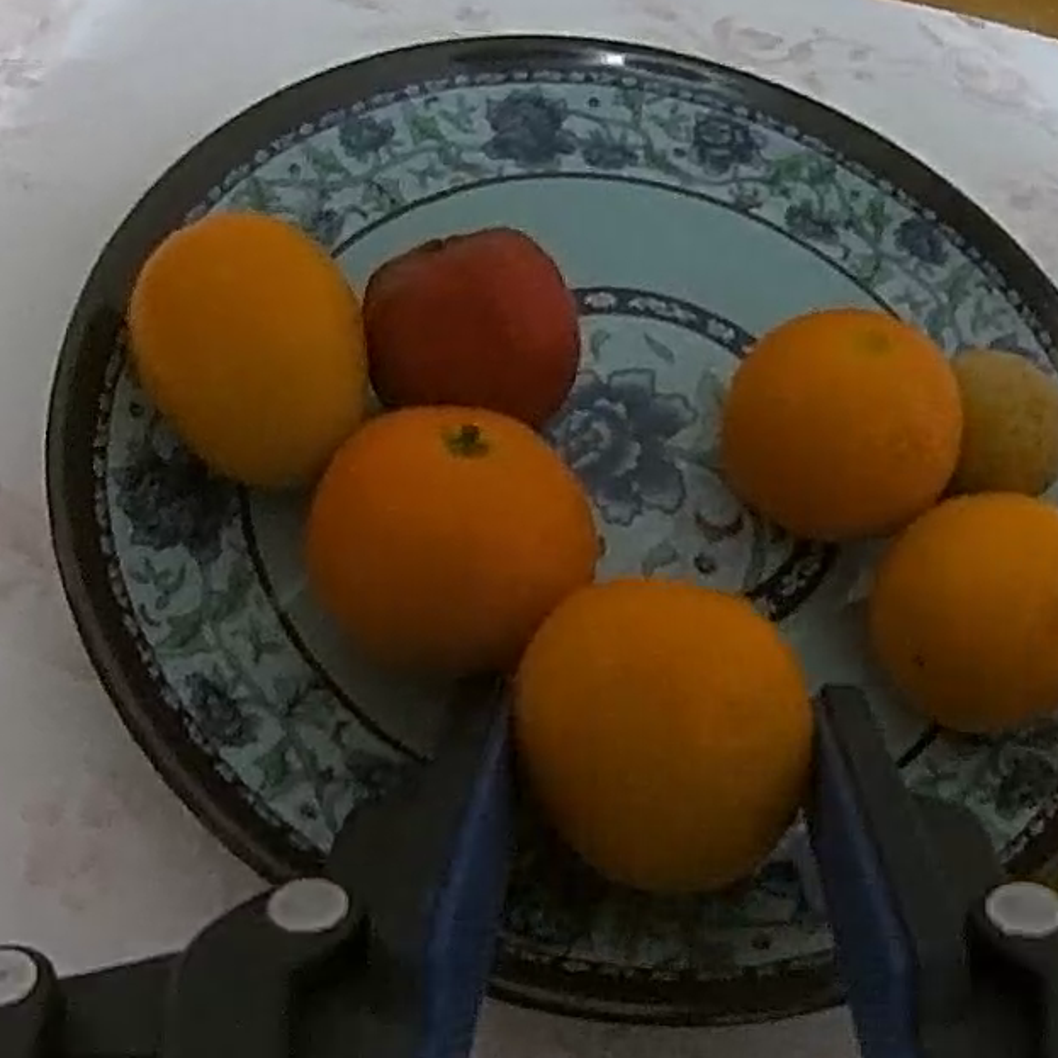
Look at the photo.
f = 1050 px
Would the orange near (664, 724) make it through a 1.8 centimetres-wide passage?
no
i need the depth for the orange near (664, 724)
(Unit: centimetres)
around 10.2 centimetres
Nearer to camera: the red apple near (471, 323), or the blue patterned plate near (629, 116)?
the red apple
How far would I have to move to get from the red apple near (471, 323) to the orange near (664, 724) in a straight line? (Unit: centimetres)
around 6.1 centimetres
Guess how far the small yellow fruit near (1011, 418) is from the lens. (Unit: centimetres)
around 15.6 centimetres
